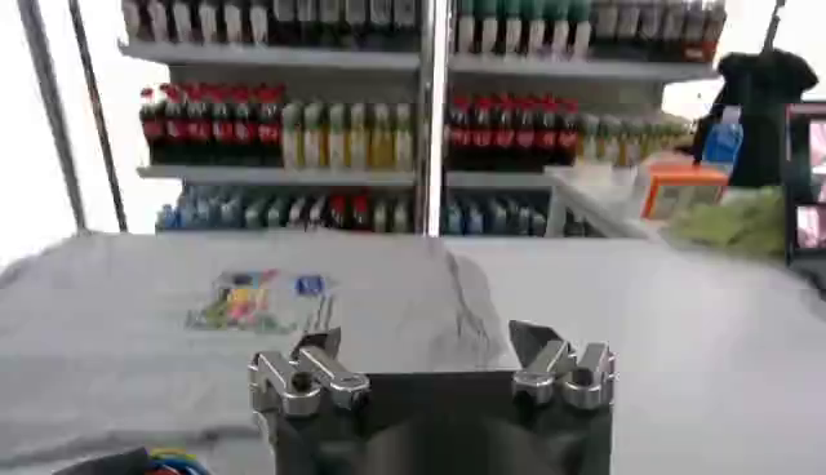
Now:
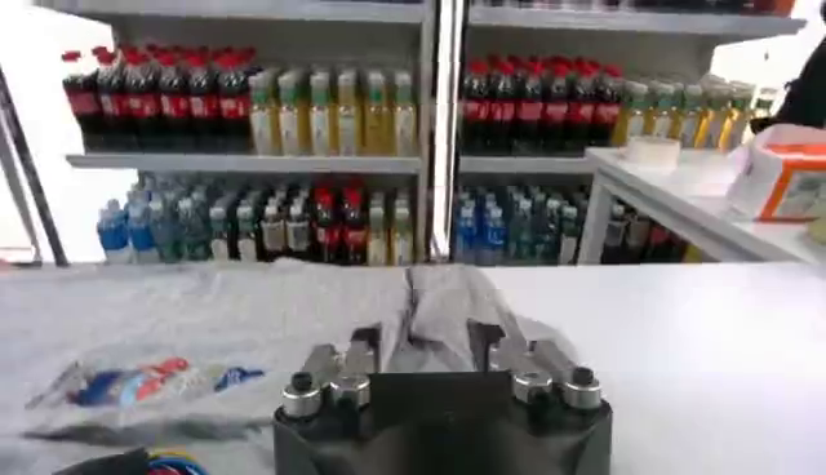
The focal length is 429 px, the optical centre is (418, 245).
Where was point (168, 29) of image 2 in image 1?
[215, 68]
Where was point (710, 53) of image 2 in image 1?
[661, 90]
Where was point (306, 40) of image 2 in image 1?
[325, 78]
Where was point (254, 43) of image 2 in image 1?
[285, 83]
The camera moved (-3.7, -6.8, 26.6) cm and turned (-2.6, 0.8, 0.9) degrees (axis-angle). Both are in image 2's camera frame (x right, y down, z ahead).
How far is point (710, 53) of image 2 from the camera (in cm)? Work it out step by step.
Match in image 1: (661, 90)
Lens distortion: small
Without the rotation = (661, 90) rotated by (2.6, -0.8, -0.9) degrees = (655, 65)
Shift in x = 655 - 710 = -55 px
Pixels from centre = 655 - 418 = 237 px
Depth = (focal length * move right - pixels from centre * move ahead) / shift = (429 * (-3.7) - 237 * 26.6) / (-55) = (-1587.3 - 6304.2) / (-55) = -7891.5 / (-55) = 143.5 cm
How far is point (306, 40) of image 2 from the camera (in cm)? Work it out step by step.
Match in image 1: (325, 78)
Lens distortion: small
Without the rotation = (325, 78) rotated by (2.6, -0.8, -0.9) degrees = (314, 56)
Shift in y = 56 - 40 = 16 px
Pixels from centre = 56 - 245 = -189 px
Depth = (focal length * move down - pixels from centre * move ahead) / shift = (429 * (-6.8) - (-189) * 26.6) / 16 = (-2917.2 - (-5027.4)) / 16 = 2110.2 / 16 = 131.9 cm
